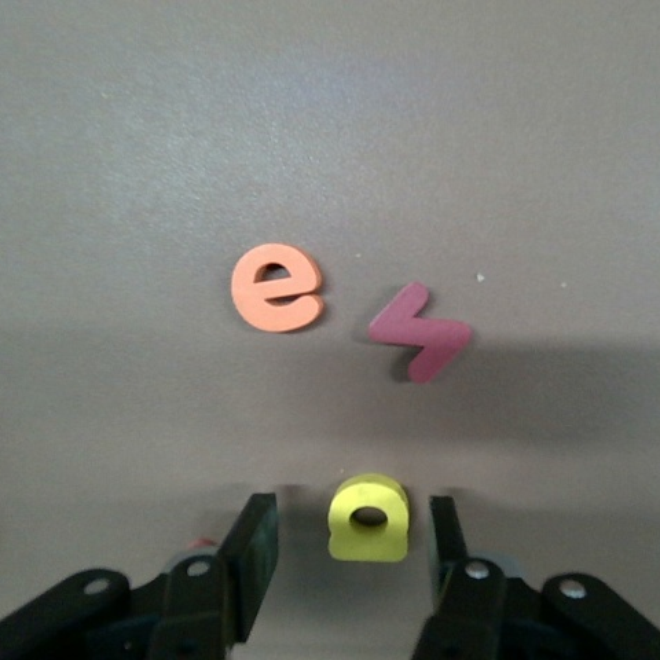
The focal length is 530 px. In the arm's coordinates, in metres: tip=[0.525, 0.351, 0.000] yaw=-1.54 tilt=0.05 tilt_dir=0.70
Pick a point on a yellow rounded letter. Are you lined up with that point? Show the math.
Yellow rounded letter: at (367, 519)
Going straight down, the gripper lands at: (354, 525)
Gap right in the image ≈ 0.004 m
Gap up in the image ≈ 0.000 m
Image right, in the arm's axes = (cos(yaw), sin(yaw)) = (cos(-1.54), sin(-1.54)) = (0.031, -1.000)
Image up, in the arm's axes = (-sin(yaw), cos(yaw)) = (1.000, 0.031)
Move = gap right * image right + gap up * image up = 0.004 * (0.031, -1.000) + 0.000 * (1.000, 0.031) = (0.000, -0.004) m
New position = tip + move = (0.525, 0.351) + (0.000, -0.004) = (0.525, 0.347) m
Length of the move = sqrt(0.000^2 + (-0.004)^2) = 0.004 m
Lined up (within 0.02 m)? 0.004 < 0.02, so yes
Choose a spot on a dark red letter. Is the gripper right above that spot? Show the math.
Dark red letter: at (420, 332)
Going straight down, the gripper lands at: (354, 525)
Gap right in the image ≈ 0.021 m
Gap up in the image ≈ 0.060 m
Image right, in the arm's axes = (cos(yaw), sin(yaw)) = (cos(-1.54), sin(-1.54)) = (0.031, -1.000)
Image up, in the arm's axes = (-sin(yaw), cos(yaw)) = (1.000, 0.031)
Move = gap right * image right + gap up * image up = 0.021 * (0.031, -1.000) + 0.060 * (1.000, 0.031) = (0.061, -0.019) m
New position = tip + move = (0.525, 0.351) + (0.061, -0.019) = (0.586, 0.332) m
Length of the move = sqrt(0.061^2 + (-0.019)^2) = 0.064 m
Lined up (within 0.02 m)? 0.064 >= 0.02, so no
